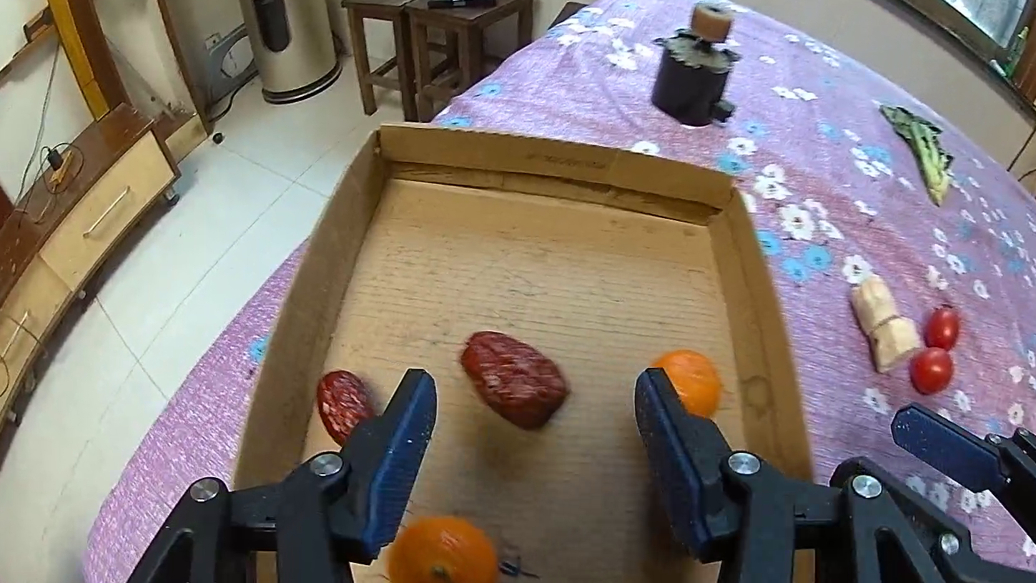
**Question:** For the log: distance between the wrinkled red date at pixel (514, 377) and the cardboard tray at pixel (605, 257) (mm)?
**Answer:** Straight line: 95 mm.

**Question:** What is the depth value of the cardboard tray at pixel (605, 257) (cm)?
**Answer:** The camera is 22.7 cm from the cardboard tray at pixel (605, 257).

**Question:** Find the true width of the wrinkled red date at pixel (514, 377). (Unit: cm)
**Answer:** I'd put it at 2.8 cm.

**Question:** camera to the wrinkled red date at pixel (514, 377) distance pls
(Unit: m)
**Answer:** Around 0.156 m.

